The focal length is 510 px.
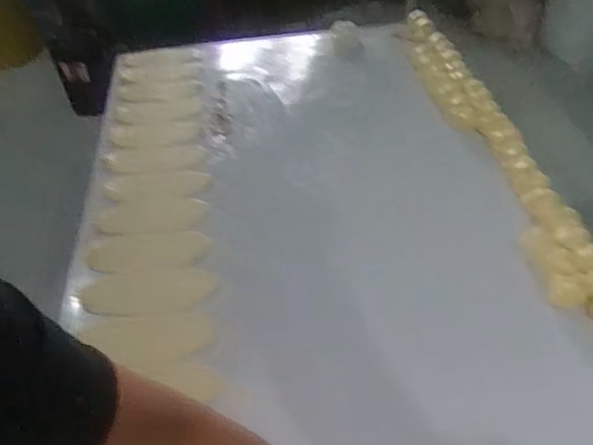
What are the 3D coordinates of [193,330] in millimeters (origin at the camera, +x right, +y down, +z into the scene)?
(-144, 151, 708)

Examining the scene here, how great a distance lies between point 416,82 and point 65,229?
73.7 centimetres

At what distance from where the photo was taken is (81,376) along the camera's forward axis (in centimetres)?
32.6

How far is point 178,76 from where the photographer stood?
1166 millimetres

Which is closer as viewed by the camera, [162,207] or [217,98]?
[162,207]

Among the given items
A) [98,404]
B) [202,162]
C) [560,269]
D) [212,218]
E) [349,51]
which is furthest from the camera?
[349,51]

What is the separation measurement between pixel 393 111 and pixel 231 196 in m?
0.38

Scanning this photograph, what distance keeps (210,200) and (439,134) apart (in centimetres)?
44.5

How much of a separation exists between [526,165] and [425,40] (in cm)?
50.2

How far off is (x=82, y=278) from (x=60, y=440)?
471mm

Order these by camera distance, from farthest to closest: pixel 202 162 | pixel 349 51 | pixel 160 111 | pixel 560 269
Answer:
pixel 349 51
pixel 160 111
pixel 202 162
pixel 560 269

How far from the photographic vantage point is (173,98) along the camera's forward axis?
3.600ft

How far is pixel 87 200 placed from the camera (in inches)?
35.20

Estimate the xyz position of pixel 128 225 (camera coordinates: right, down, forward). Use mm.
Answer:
(-278, 4, 834)

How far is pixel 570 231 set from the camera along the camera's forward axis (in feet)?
2.43

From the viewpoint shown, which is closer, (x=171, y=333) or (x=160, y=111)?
(x=171, y=333)

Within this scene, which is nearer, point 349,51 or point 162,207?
point 162,207

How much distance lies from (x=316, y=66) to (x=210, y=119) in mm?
303

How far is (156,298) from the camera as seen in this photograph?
0.73 m

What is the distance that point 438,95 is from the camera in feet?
3.36

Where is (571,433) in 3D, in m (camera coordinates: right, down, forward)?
(0.326, 0.249, 0.599)

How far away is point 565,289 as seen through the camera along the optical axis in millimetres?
687

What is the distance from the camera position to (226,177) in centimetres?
92.5
